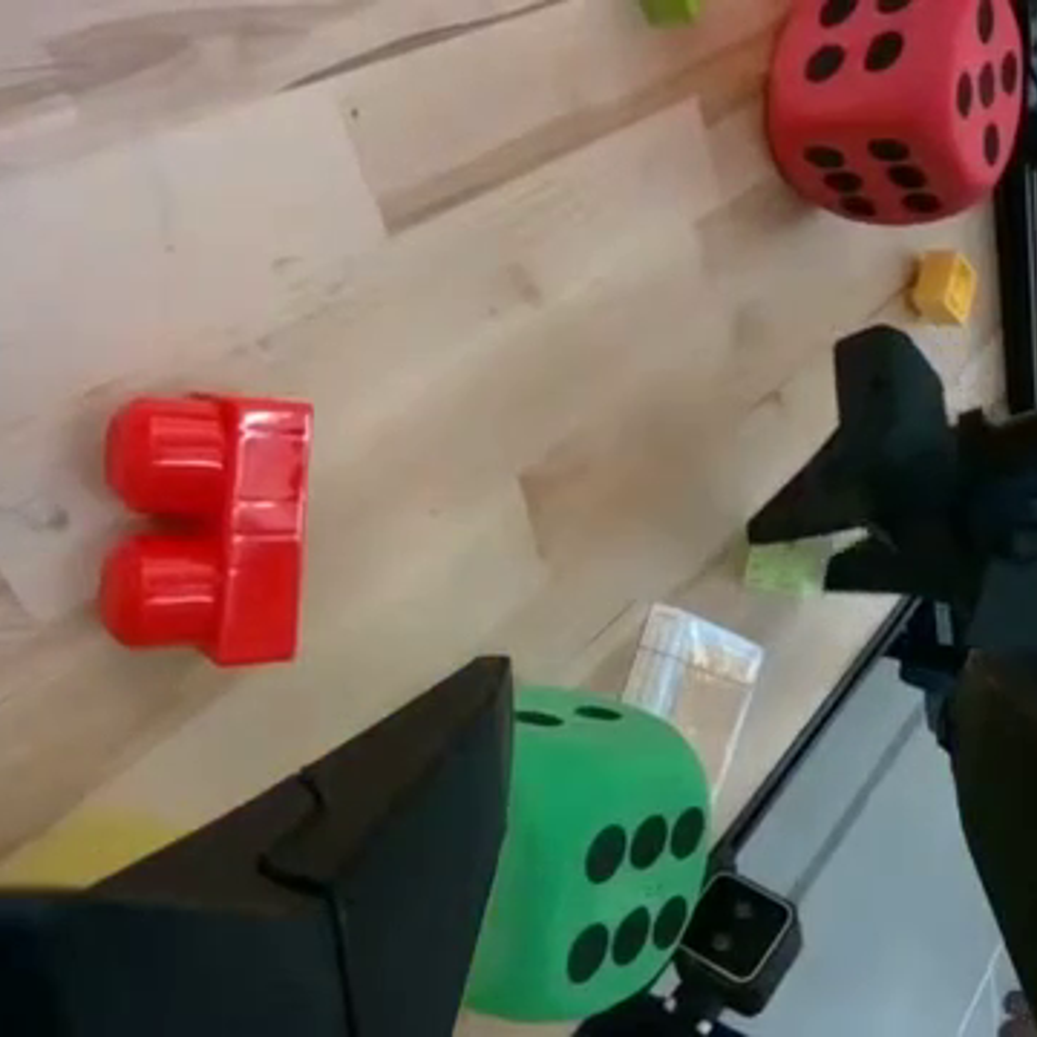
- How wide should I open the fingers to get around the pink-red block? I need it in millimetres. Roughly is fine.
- 42 mm
